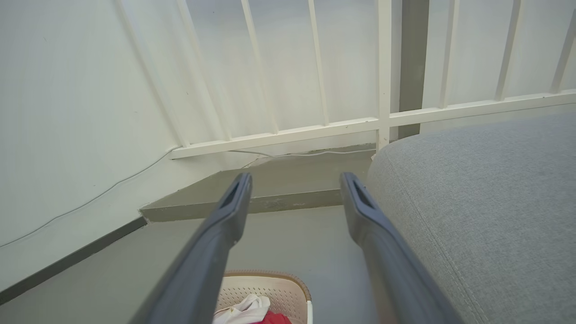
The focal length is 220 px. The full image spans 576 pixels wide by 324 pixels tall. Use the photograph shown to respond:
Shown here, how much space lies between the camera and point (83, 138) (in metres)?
0.729

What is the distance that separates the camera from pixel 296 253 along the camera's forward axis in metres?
0.656

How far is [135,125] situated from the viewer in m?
0.817

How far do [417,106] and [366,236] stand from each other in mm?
1015

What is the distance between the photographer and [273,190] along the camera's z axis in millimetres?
836

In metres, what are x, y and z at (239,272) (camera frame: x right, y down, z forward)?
(-0.105, 0.247, 0.486)

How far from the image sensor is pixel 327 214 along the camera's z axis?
76.4 cm

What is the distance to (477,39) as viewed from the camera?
0.663 metres

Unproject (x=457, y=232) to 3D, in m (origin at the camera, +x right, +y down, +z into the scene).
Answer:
(0.194, 0.080, 0.243)

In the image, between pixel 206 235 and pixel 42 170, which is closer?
pixel 206 235

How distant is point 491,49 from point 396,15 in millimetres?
342

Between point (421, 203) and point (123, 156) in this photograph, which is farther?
point (123, 156)

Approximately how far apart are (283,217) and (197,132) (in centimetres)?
53.0

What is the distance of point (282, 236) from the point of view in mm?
719

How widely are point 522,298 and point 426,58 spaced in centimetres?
89.4

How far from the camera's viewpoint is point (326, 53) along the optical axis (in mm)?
896

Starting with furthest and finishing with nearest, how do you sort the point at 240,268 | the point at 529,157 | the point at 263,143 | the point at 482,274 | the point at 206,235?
the point at 263,143 → the point at 240,268 → the point at 529,157 → the point at 482,274 → the point at 206,235

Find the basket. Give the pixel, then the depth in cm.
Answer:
(279, 287), 45.6 cm
